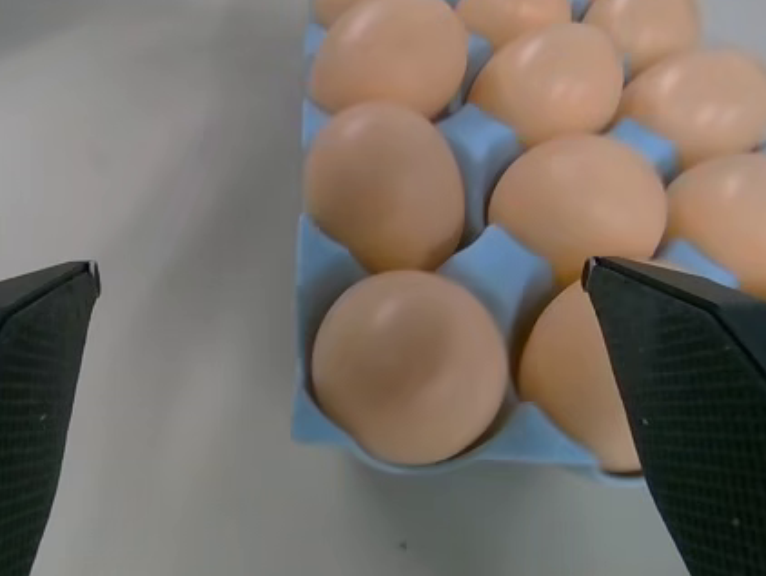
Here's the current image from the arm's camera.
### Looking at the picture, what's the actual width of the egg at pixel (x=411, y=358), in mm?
40

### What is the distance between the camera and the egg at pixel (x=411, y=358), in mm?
141

